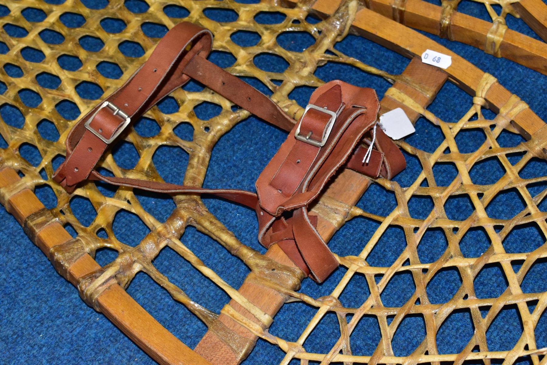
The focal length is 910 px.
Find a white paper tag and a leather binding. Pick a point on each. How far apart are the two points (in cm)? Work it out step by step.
White paper tag: at (396, 123), depth ~ 82.4 cm
Leather binding: at (283, 175), depth ~ 75.8 cm
Offset across the image ~ 11.3 cm
Depth offset = 82.4 - 75.8 = 6.6 cm
Total distance = sqrt(offset across the image**2 + depth offset**2) = sqrt(11.3**2 + 6.6**2) = 13.1 cm
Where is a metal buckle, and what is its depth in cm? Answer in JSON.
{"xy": [114, 112], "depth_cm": 78.5}
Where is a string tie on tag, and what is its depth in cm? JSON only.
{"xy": [370, 147], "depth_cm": 77.0}
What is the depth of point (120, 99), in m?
0.798
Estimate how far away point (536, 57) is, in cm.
83.1
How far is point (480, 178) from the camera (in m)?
0.873
